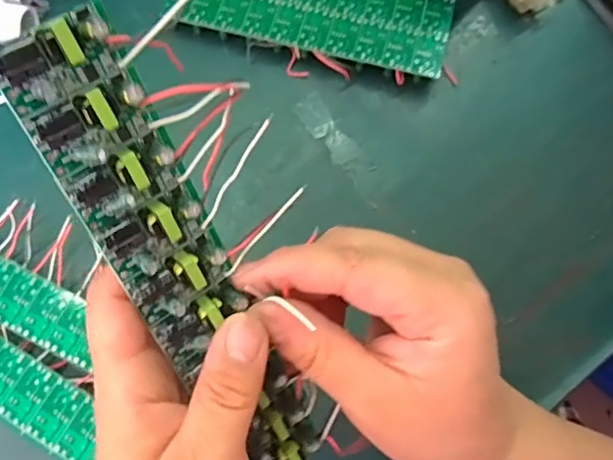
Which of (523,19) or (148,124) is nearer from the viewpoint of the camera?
(148,124)

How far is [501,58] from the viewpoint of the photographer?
431 mm

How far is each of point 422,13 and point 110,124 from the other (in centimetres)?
31.8

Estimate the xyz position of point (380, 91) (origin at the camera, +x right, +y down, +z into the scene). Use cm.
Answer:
(5.2, -10.0, 41.4)

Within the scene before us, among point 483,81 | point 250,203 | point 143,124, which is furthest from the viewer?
point 483,81

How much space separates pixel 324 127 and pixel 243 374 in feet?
0.814

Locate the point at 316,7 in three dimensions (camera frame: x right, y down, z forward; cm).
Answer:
(0.6, -16.1, 41.2)

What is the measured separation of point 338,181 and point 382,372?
0.207 meters

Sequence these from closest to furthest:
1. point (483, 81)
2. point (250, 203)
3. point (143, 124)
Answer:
point (143, 124), point (250, 203), point (483, 81)

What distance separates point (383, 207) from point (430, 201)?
33mm

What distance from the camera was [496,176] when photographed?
1.317 ft

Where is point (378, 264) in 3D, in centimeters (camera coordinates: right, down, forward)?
(2.4, 1.2, 19.1)

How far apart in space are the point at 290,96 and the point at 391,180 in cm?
9.4

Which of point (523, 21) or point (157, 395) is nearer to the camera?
point (157, 395)

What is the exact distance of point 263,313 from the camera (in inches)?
7.60

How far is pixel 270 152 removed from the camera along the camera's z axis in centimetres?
38.8

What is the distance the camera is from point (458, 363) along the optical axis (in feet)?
0.630

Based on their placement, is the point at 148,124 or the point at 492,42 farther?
the point at 492,42

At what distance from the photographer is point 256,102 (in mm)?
399

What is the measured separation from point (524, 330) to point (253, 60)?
25.7 centimetres

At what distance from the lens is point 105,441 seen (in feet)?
0.597

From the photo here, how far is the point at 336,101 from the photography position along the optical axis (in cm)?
40.9

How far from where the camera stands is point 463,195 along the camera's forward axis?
1.289ft
